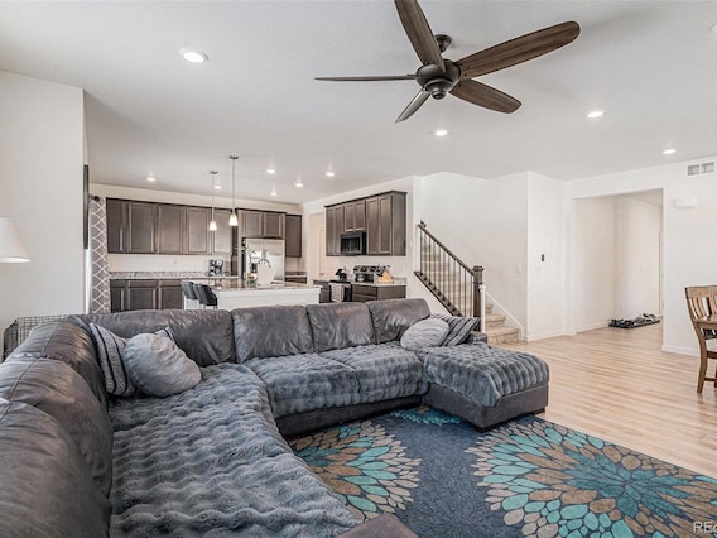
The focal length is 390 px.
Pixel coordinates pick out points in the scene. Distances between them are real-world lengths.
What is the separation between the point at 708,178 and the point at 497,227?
9.41 ft

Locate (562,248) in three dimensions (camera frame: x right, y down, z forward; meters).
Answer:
(3.64, -0.37, 6.85)

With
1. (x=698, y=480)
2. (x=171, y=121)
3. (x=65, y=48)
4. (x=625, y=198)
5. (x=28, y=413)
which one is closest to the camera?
(x=28, y=413)

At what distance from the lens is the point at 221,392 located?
2378 millimetres

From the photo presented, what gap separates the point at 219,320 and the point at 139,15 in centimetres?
215

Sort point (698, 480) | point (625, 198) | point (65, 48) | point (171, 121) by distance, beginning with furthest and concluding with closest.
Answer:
1. point (625, 198)
2. point (171, 121)
3. point (65, 48)
4. point (698, 480)

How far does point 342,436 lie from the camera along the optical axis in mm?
2837

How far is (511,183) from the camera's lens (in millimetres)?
6468

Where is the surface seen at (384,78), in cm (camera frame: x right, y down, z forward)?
(16, -115, 236)

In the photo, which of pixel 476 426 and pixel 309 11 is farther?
pixel 476 426

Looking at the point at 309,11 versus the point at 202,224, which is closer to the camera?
the point at 309,11

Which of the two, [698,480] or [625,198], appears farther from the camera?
[625,198]

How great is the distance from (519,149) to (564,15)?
2.90 meters

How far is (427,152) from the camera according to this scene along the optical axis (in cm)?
514

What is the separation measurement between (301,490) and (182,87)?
325 centimetres

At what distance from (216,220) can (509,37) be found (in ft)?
24.2

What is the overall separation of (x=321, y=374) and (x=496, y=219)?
16.6 feet

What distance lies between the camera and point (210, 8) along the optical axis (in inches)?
88.8

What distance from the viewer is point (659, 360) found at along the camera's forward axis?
5015 millimetres

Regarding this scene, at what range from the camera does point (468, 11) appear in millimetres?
2224

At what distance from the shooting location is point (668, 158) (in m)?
5.18

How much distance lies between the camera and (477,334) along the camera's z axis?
3880mm

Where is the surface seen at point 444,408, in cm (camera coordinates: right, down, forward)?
(70, 113, 313)
